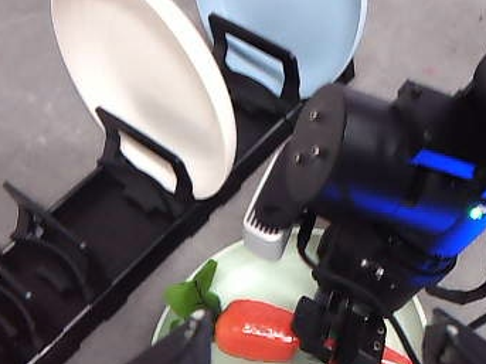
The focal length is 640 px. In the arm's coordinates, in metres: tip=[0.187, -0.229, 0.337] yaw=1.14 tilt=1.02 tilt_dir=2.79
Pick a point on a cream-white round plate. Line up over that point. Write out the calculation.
Cream-white round plate: at (133, 61)
Going straight down, the gripper lands: below the image
Offset right in the image ~ -0.176 m
Offset up in the image ~ 0.350 m
Image right, in the arm's axes = (cos(yaw), sin(yaw)) = (cos(1.14), sin(1.14)) = (0.418, 0.909)
Image up, in the arm's axes = (-sin(yaw), cos(yaw)) = (-0.909, 0.418)
Move = offset right * image right + offset up * image up = -0.176 * (0.418, 0.909) + 0.350 * (-0.909, 0.418) = (-0.392, -0.014) m
Target = tip + move = (0.187, -0.229) + (-0.392, -0.014) = (-0.205, -0.243) m
Length of the move = sqrt((-0.392)**2 + (-0.014)**2) = 0.392 m
Already lined up (within 0.02 m)? 0.392 >= 0.02, so no
